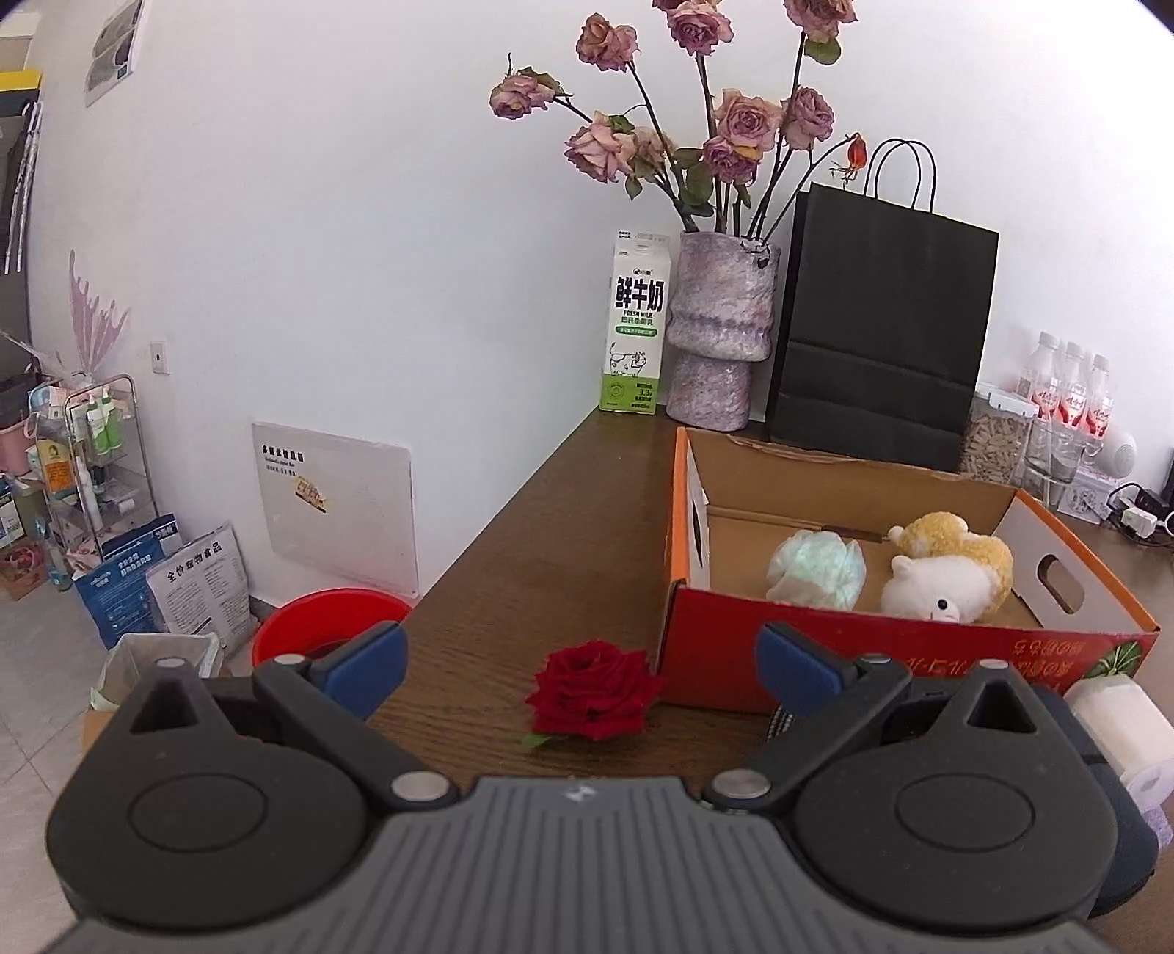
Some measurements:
Consider the box at x=898, y=638. Is the red rose to its right or its left in the image? -> Left
Can you tell me if the red rose is too wide for a gripper that opens to 27 millimeters? -> Yep
